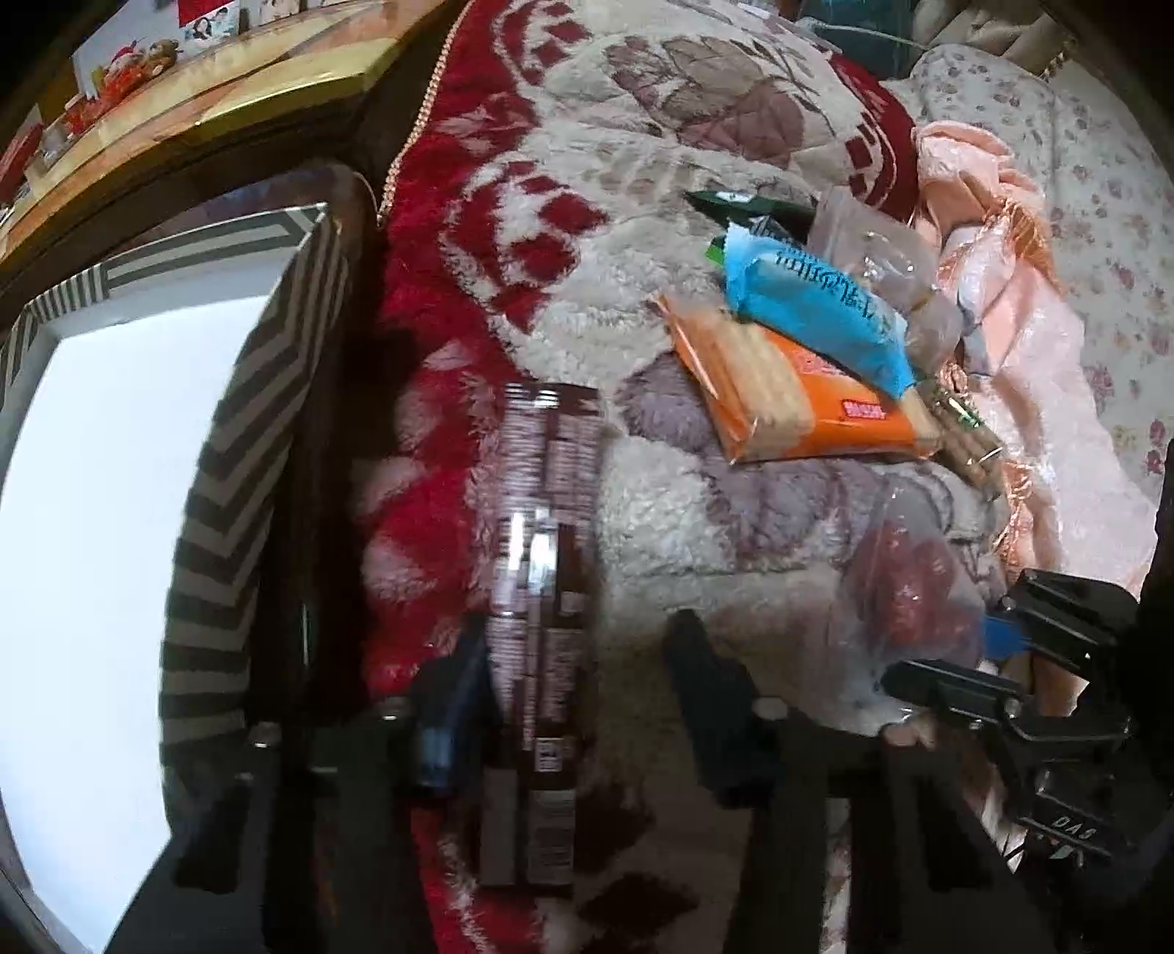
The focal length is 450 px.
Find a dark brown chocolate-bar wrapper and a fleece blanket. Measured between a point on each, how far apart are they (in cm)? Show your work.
Dark brown chocolate-bar wrapper: at (544, 574), depth ≈ 10.5 cm
Fleece blanket: at (540, 216), depth ≈ 16.7 cm
Offset in the image plane ≈ 14.2 cm
Depth offset = 16.7 - 10.5 = 6.2 cm
Total distance = √(offset in the image plane² + depth offset²) = √(14.2² + 6.2²) = 15.5 cm
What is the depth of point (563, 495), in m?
0.111
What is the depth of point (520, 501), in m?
0.109
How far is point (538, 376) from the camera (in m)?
0.143
